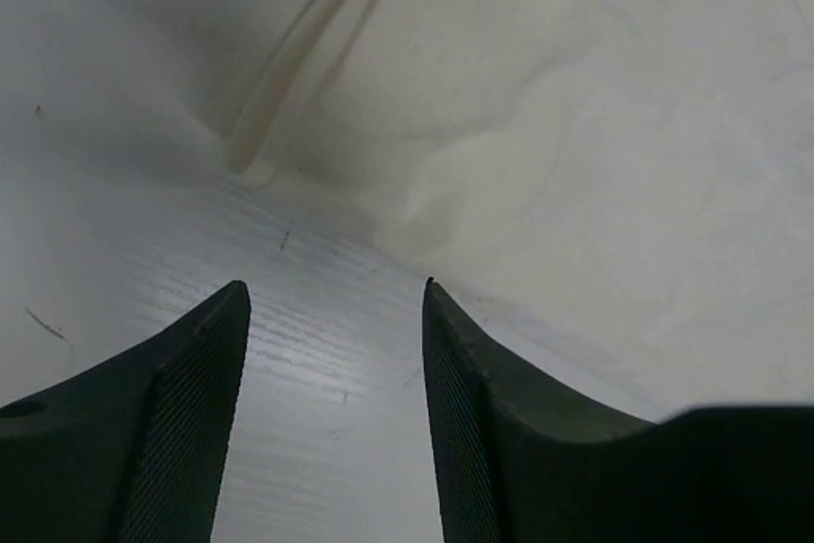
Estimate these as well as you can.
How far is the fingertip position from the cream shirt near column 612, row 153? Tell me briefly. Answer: Close to 133 millimeters.
